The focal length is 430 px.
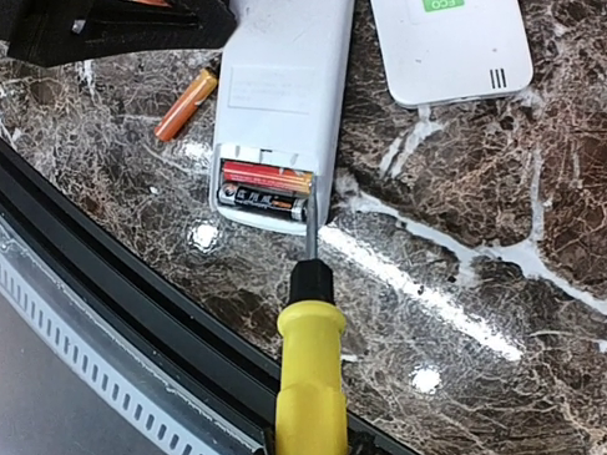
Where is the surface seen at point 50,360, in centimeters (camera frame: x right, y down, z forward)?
(-20.5, 10.5, 29.1)

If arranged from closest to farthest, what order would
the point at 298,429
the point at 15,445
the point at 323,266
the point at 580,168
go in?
the point at 298,429 → the point at 323,266 → the point at 580,168 → the point at 15,445

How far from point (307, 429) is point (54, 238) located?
0.816 feet

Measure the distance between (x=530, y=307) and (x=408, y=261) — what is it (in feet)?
0.187

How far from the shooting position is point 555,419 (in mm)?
163

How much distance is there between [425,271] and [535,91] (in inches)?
3.43

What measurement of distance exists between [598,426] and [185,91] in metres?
0.262

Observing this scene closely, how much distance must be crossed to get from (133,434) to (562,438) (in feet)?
0.904

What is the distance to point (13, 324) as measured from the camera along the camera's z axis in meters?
0.306

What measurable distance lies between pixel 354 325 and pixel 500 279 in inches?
2.72

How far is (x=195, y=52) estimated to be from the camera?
195mm

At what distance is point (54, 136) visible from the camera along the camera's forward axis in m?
0.243

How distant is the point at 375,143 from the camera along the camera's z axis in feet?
0.566

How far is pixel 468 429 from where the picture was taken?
0.180m

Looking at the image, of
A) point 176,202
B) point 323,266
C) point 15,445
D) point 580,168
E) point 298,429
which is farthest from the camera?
point 15,445

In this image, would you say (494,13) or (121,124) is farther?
(121,124)

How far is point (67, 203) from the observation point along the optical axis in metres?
0.248

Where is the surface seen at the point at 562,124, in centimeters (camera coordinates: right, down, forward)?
(10.1, -4.2, 14.3)

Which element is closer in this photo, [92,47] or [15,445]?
[92,47]

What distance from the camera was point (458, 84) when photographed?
0.459 feet

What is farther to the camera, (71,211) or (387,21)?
(71,211)

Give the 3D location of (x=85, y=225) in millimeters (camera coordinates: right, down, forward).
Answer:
(-137, -3, 245)

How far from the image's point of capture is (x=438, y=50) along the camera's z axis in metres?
0.140
